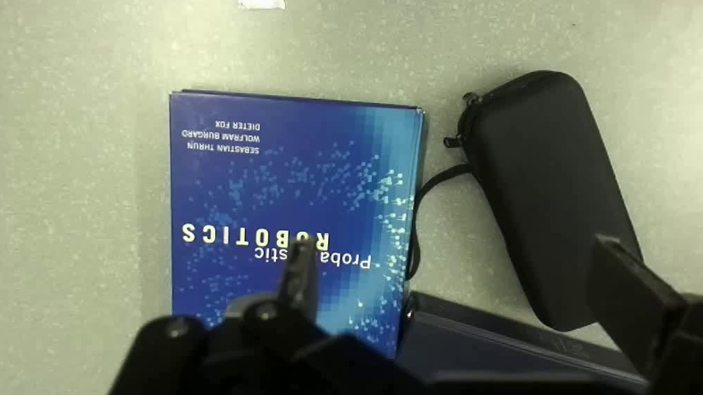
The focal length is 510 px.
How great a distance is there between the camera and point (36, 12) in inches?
16.51

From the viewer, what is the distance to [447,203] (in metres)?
0.48

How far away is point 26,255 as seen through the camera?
1.576 feet

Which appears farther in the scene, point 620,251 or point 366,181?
point 366,181

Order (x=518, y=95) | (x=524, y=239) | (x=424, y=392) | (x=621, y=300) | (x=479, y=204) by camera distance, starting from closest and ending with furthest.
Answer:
(x=424, y=392), (x=621, y=300), (x=518, y=95), (x=524, y=239), (x=479, y=204)

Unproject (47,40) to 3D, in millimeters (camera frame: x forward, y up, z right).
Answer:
(426, 130, -253)

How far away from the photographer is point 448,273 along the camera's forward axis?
0.50 meters

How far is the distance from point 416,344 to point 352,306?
7.2 cm

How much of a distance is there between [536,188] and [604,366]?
19.1 cm

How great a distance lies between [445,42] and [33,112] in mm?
360

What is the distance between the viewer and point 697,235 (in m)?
0.49

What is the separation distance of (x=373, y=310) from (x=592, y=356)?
0.22 m

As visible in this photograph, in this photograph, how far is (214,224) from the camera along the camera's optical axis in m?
0.44

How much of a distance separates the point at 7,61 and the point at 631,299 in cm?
48.8

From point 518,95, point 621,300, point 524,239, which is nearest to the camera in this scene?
point 621,300

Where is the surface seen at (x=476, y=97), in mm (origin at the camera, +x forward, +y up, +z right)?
(439, 86, 107)

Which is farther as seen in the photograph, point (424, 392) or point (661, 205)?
point (661, 205)

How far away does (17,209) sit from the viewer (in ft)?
1.54

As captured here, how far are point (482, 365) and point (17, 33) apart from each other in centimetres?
50.2

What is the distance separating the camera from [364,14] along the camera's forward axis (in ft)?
1.40

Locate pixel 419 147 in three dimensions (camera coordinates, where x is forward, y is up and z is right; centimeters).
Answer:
(43.4, 4.2, 5.7)

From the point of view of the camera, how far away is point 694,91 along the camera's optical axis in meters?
0.45

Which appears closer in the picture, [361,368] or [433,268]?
[361,368]
